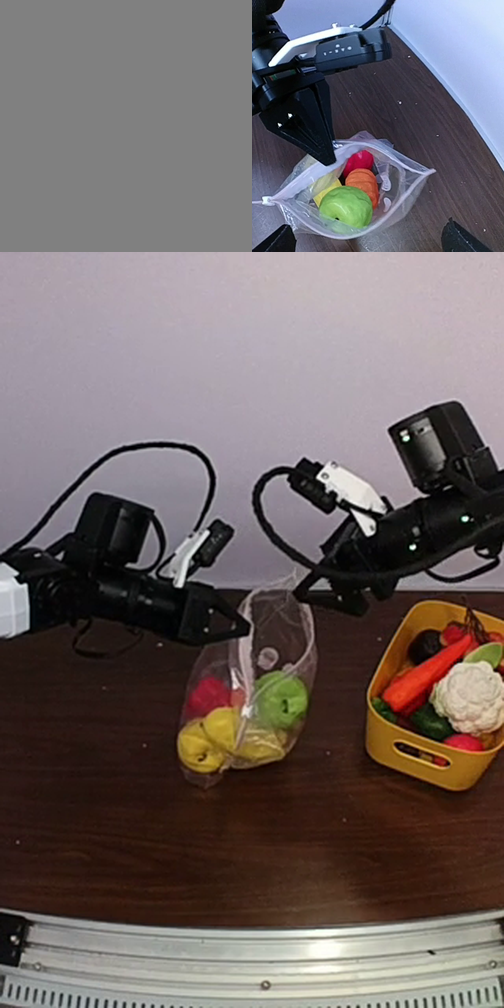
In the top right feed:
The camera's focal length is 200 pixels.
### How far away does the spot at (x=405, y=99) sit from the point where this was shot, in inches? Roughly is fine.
Maybe 22 in.

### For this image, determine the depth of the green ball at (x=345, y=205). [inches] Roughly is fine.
Estimated at 10 in.

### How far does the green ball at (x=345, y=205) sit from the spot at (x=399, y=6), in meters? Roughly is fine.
Around 0.74 m, point to point.

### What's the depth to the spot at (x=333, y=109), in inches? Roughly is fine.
About 20 in from the camera.

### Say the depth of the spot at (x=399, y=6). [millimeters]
Looks like 697 mm.

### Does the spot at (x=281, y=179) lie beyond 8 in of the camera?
Yes.

